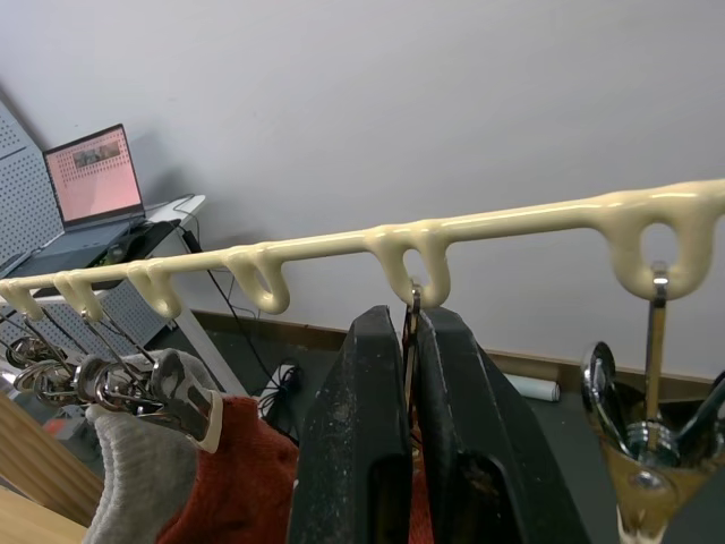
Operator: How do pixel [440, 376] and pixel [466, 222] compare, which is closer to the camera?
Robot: pixel [440, 376]
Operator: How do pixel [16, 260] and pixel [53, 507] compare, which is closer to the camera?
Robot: pixel [53, 507]
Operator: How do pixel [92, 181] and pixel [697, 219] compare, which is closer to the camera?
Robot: pixel [697, 219]
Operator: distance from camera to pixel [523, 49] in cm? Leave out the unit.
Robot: 67.7
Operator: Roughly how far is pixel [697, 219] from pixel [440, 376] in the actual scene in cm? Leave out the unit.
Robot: 5.3
